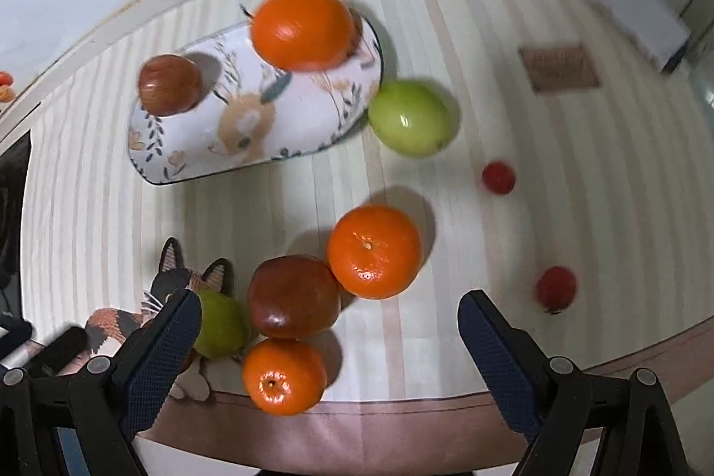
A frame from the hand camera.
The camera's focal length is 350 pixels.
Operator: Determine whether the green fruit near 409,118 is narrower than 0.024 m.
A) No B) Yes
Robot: A
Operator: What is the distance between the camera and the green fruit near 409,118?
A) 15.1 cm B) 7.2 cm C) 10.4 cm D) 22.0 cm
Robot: D
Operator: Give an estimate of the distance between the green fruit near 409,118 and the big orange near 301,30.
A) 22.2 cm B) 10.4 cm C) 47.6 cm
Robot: B
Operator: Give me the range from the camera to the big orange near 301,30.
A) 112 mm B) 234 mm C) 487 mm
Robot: B
